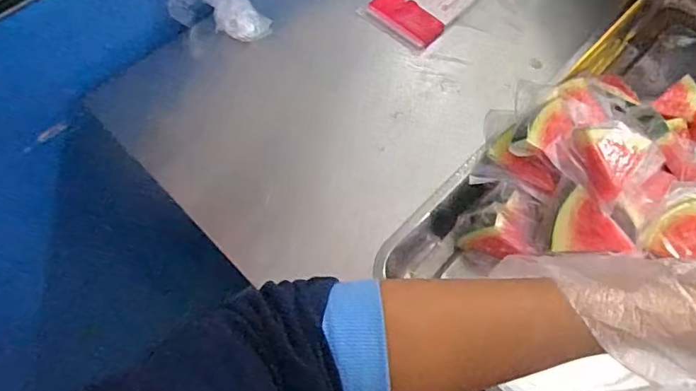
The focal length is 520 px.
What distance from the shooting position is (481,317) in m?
0.29

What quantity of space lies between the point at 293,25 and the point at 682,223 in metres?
0.64

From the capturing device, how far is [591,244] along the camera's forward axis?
0.48 m

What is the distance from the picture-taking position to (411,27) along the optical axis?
0.71 m

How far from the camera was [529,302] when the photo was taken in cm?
29.0

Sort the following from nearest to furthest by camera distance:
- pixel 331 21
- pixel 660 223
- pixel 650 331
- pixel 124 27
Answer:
1. pixel 650 331
2. pixel 660 223
3. pixel 124 27
4. pixel 331 21

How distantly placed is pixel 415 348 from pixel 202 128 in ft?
2.06

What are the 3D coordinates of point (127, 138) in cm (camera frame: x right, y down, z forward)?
(-30.6, -8.2, 76.4)

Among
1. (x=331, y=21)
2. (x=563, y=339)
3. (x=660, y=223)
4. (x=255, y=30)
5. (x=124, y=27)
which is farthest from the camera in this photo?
(x=331, y=21)

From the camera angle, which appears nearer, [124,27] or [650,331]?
[650,331]

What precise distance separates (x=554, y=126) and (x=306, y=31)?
0.51m

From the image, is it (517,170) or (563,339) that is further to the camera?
(517,170)

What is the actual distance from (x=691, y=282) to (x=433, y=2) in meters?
0.54

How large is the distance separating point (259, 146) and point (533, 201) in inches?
20.38

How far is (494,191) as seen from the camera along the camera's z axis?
509 millimetres

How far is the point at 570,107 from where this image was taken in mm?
512

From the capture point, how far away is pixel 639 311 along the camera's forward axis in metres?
0.26

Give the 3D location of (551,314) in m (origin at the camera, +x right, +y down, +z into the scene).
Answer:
(0.115, 0.067, 0.290)

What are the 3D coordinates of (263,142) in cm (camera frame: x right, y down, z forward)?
(-14.0, -9.1, 89.8)

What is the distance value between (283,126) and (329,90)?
108 mm

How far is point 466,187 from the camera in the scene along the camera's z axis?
1.674ft

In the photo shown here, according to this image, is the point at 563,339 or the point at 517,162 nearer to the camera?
the point at 563,339

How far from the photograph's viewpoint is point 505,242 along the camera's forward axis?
50.9 cm
